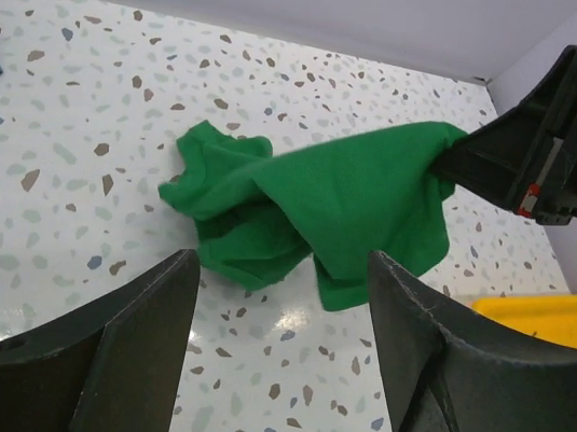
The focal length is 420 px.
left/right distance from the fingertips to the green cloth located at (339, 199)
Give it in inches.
1.4 right
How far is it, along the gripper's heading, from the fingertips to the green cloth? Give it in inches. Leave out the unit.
4.8
